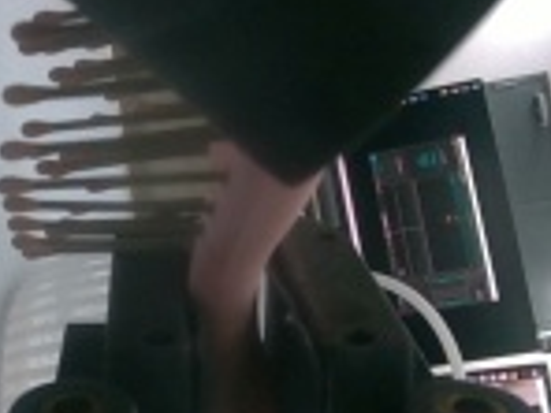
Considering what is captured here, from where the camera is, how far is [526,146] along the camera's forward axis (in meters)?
3.94

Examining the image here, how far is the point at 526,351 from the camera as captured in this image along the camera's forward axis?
1804 millimetres

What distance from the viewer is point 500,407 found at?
74 millimetres

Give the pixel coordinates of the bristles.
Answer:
[94, 139]

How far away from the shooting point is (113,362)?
0.253ft

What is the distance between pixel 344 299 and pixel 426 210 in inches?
70.36

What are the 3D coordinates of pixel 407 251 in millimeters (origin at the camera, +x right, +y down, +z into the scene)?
(282, 100, 1838)

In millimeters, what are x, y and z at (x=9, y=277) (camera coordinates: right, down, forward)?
(-88, 23, 257)

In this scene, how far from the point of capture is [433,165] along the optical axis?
6.078ft

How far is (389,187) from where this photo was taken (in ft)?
6.10

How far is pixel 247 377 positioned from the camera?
8.9 centimetres

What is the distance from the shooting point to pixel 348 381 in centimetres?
7.4
